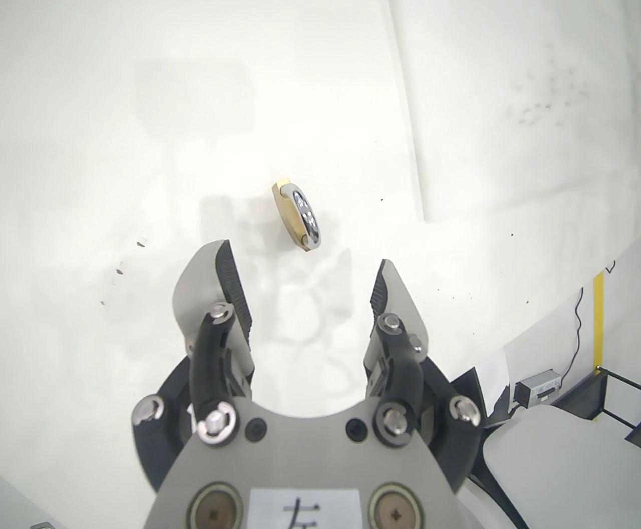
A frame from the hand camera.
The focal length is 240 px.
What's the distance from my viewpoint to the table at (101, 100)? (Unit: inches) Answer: 5.2 inches
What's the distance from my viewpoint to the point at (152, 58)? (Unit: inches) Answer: 5.3 inches
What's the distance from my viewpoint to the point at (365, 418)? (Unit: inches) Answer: 2.4 inches
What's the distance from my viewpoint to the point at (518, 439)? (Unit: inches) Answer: 12.5 inches
